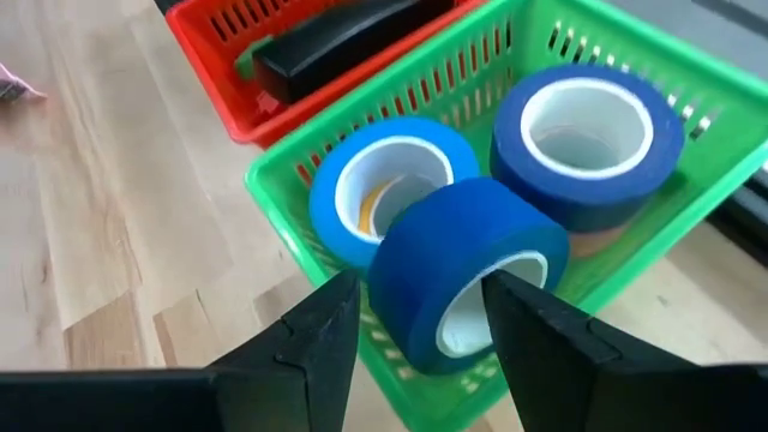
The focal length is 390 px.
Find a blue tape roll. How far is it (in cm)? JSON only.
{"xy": [406, 145], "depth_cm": 14.4}
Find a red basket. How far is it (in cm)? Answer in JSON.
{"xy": [217, 25], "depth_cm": 21.4}
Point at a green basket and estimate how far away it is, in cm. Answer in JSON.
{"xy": [449, 82], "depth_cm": 17.8}
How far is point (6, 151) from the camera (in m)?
0.262
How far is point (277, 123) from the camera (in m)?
0.150
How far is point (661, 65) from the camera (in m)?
0.143
